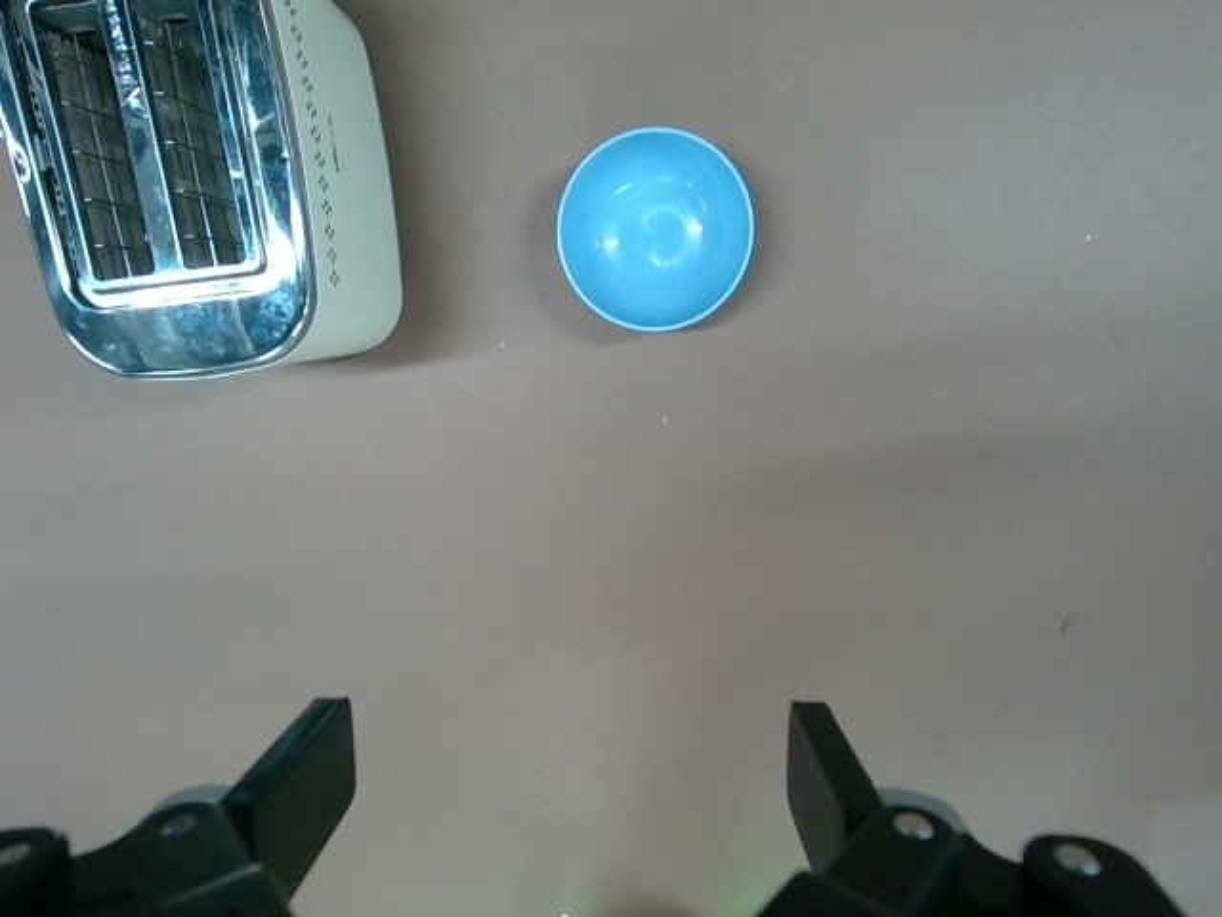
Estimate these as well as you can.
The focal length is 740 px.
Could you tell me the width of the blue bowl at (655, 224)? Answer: Around 5.3 in across.
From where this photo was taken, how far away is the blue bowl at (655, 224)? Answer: About 21.1 in.
